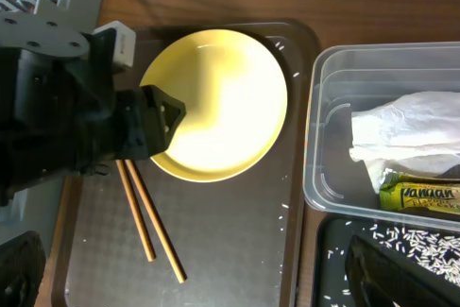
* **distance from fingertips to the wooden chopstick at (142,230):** 0.30 m
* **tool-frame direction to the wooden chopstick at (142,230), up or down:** down
